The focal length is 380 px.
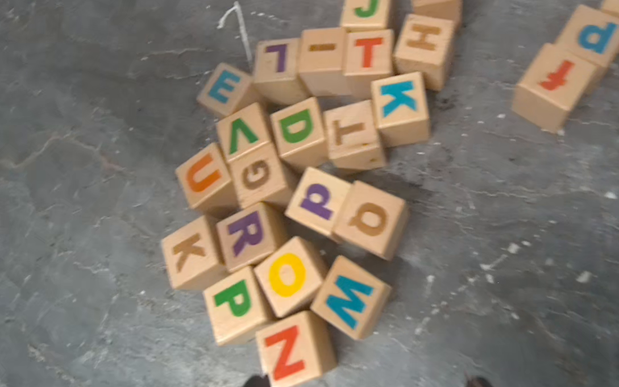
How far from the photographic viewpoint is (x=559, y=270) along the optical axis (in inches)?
7.33

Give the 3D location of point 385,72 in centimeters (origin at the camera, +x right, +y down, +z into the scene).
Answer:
(4.6, -6.8, 22.1)

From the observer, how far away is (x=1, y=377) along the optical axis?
298 millimetres

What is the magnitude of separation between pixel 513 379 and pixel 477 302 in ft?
0.126

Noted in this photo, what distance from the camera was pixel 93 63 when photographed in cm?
35.5

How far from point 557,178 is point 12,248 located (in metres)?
0.383

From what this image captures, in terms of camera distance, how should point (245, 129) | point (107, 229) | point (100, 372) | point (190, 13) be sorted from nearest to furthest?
point (245, 129) < point (100, 372) < point (107, 229) < point (190, 13)

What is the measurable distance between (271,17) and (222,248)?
0.566 ft

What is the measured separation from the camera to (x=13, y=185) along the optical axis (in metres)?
0.346

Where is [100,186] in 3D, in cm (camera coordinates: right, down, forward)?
(-15.1, -0.6, 31.4)

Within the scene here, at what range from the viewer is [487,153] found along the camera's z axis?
215mm

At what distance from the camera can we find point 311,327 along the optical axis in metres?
0.200

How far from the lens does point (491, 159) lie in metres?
0.213

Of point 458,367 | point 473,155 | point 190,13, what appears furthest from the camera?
point 190,13

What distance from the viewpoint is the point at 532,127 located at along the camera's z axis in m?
0.208

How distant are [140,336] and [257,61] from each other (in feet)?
0.592

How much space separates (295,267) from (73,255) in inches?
7.25

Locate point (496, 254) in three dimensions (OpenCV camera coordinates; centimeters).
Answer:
(10.4, 3.2, 20.0)

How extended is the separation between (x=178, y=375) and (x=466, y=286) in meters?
0.179

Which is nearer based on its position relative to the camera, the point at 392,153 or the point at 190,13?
the point at 392,153

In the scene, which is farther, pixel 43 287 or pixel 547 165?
pixel 43 287

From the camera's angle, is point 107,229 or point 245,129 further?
point 107,229

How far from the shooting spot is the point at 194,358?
0.250 meters
